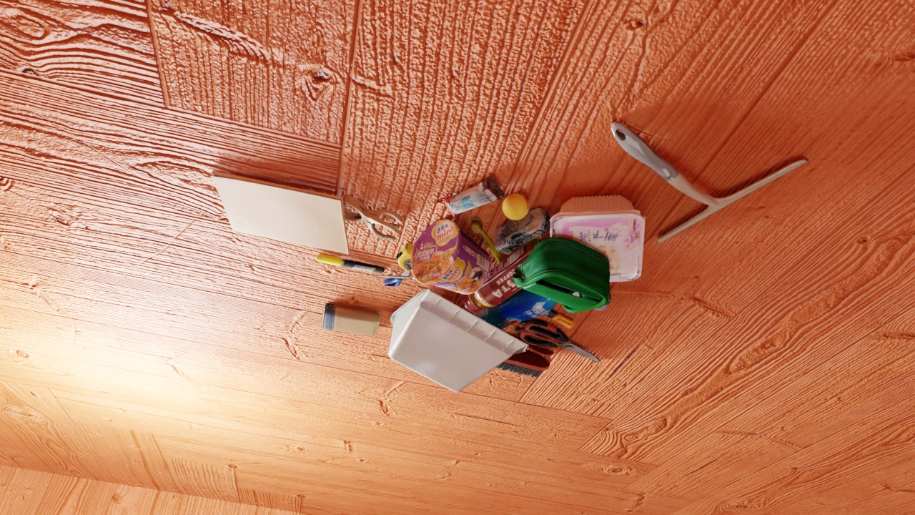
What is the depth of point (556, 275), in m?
0.981
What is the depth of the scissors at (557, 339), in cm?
135.6
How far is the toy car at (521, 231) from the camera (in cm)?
103.0
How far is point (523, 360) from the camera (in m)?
1.333
